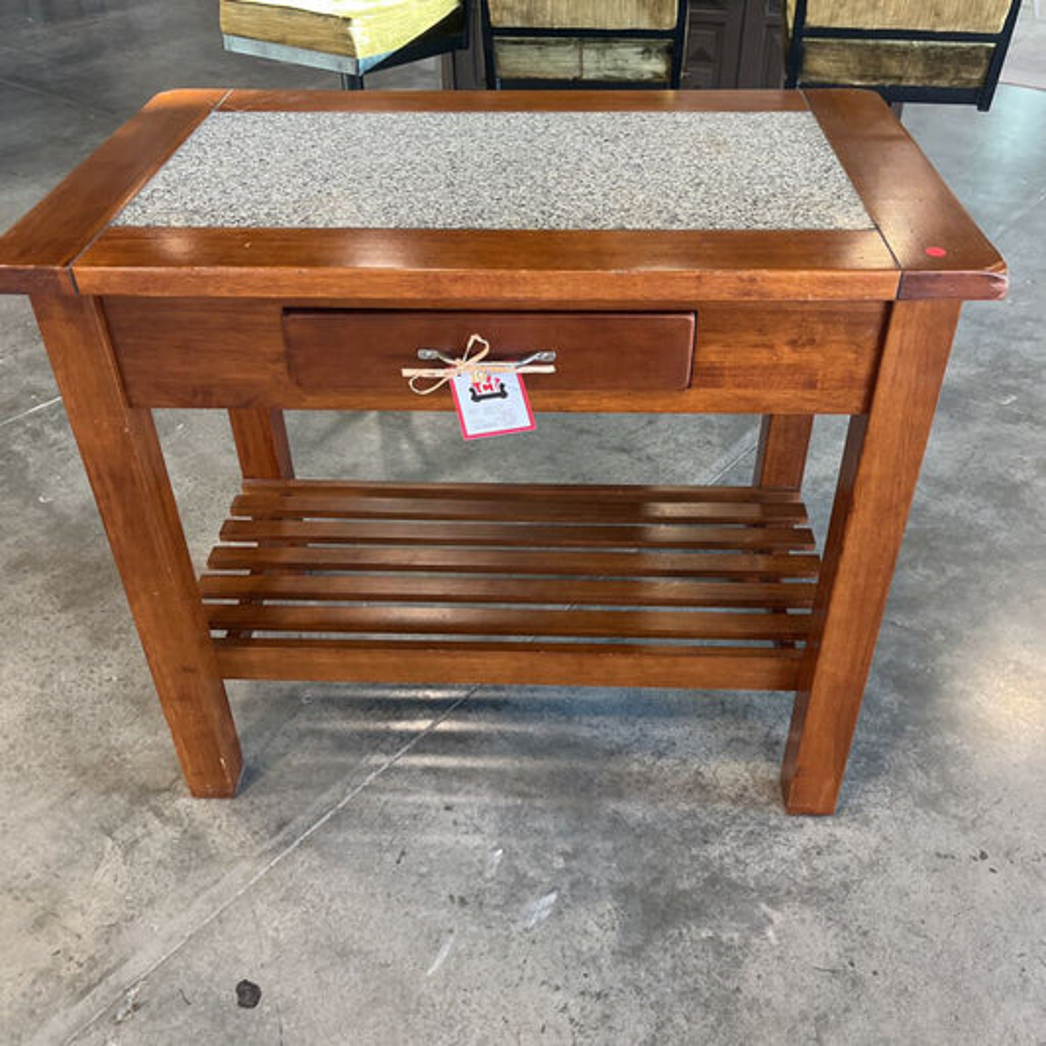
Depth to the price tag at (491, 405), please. It's roughly 1.702 meters from the lens.
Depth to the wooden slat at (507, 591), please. It's roughly 2.168 meters from the lens.
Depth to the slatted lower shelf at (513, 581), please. It's roughly 2.198 meters from the lens.
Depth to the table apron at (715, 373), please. It's roughly 1.714 meters from the lens.
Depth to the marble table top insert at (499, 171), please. It's roughly 1.855 meters from the lens.
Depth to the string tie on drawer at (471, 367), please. It's roughly 1.690 meters from the lens.
